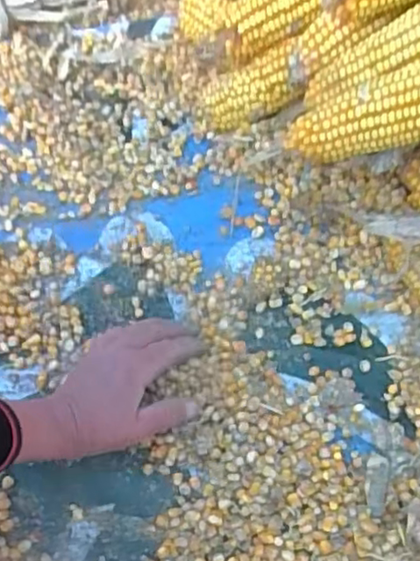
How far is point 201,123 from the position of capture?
0.68 metres

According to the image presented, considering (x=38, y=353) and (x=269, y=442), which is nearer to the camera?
(x=269, y=442)

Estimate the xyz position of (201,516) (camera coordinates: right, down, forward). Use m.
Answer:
(-0.006, 0.179, 0.453)

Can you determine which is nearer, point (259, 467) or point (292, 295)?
point (259, 467)

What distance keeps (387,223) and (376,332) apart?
0.10 m

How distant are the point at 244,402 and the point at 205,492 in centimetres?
7.7

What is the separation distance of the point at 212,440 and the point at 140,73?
0.42 meters

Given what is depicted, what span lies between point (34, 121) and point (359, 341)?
1.287 feet

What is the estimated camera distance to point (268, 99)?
63.0 centimetres

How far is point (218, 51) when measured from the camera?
2.062 feet

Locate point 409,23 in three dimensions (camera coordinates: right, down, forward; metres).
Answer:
(0.142, -0.172, 0.502)

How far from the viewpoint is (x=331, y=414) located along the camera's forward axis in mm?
500

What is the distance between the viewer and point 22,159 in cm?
67.9

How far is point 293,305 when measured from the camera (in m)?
0.57

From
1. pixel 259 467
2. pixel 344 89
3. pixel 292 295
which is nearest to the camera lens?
pixel 259 467

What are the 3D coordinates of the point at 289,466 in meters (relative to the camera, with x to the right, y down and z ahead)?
(0.061, 0.141, 0.459)

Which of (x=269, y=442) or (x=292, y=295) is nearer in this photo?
(x=269, y=442)

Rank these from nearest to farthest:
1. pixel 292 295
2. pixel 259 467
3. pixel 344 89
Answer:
pixel 259 467, pixel 344 89, pixel 292 295

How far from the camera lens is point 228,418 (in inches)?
18.98

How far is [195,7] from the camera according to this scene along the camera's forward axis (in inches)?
27.67

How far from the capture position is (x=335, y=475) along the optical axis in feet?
1.50

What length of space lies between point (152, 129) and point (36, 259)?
18.3 centimetres

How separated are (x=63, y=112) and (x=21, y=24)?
0.12m
